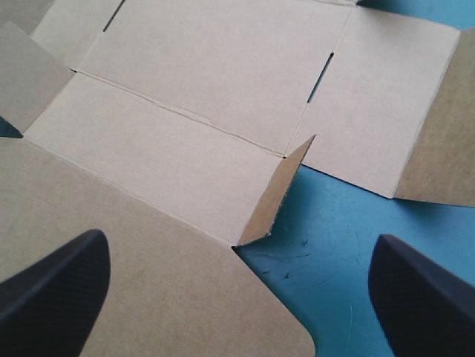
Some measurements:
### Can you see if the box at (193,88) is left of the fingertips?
Yep.

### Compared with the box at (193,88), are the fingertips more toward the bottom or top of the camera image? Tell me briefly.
The fingertips are nearer the bottom of the camera image than the box at (193,88).

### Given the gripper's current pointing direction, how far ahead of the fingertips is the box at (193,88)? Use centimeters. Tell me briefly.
The box at (193,88): 30.1 centimeters.

